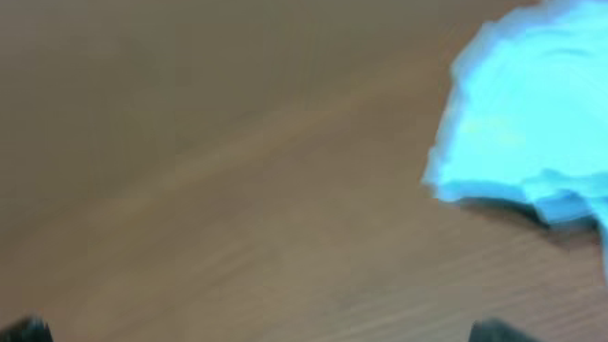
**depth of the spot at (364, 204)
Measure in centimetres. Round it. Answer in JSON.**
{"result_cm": 48}

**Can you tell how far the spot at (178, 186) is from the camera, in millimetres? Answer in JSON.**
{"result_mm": 630}

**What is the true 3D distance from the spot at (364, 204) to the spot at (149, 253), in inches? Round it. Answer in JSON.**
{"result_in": 11}

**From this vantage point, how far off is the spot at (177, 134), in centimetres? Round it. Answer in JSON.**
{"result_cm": 66}

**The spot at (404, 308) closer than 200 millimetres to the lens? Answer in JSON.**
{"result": false}

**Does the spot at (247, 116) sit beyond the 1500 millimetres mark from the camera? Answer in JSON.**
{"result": false}

